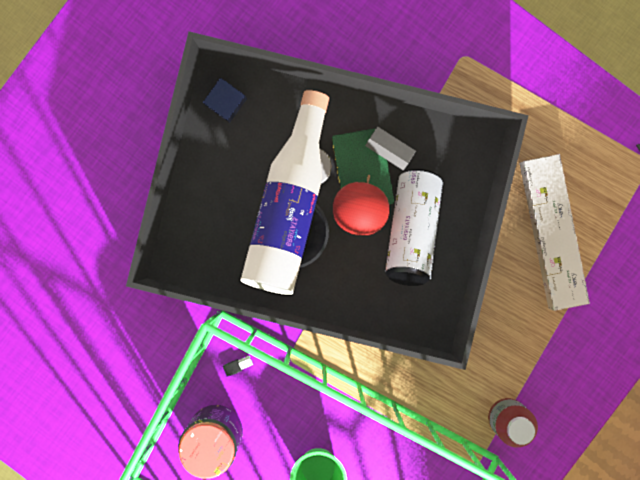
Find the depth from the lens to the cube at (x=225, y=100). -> Around 1.45 m
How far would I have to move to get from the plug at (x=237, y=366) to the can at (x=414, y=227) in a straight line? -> Around 0.28 m
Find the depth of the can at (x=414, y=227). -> Around 1.41 m
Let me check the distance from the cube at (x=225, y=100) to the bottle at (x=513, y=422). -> Around 0.51 m
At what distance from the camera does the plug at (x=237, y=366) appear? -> Around 1.48 m
